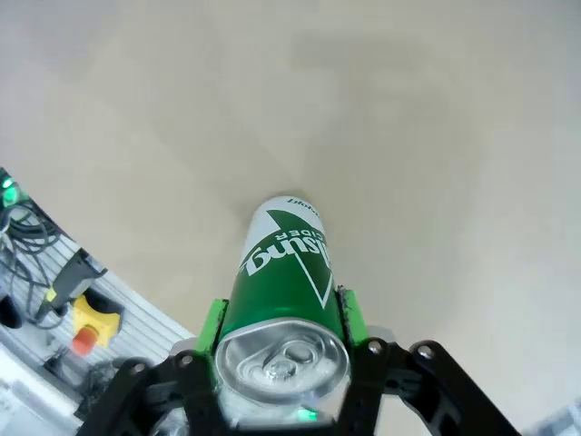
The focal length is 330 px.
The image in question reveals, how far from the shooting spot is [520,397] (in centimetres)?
35.6

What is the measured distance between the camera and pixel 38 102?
0.215 meters

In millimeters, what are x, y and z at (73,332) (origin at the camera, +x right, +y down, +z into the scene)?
(-460, 232, 553)

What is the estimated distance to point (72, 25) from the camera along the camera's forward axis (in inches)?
7.28

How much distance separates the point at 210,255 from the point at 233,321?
16.5 cm

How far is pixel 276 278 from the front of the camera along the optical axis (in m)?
0.126

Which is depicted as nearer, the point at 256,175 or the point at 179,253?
the point at 256,175

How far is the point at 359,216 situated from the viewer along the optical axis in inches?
9.55

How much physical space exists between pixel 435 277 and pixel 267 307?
204 mm

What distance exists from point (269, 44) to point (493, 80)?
16.1 cm

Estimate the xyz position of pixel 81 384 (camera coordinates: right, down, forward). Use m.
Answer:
(-0.518, 0.399, 0.615)

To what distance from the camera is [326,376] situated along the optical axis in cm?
11.2

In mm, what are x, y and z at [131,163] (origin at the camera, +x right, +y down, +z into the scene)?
(-128, -49, 237)

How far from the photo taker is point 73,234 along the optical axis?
27.4cm

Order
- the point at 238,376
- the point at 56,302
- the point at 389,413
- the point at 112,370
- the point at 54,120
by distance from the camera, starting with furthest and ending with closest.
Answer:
the point at 112,370
the point at 56,302
the point at 389,413
the point at 54,120
the point at 238,376

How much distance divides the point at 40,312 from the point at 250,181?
1.848 ft

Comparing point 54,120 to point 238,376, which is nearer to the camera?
point 238,376

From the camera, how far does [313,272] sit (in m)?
0.135

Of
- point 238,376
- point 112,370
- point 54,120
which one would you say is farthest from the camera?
point 112,370

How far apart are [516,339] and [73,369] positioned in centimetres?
90.1

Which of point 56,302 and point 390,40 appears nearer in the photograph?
point 390,40

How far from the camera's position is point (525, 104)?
0.188 metres

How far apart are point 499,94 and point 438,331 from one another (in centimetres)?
22.8
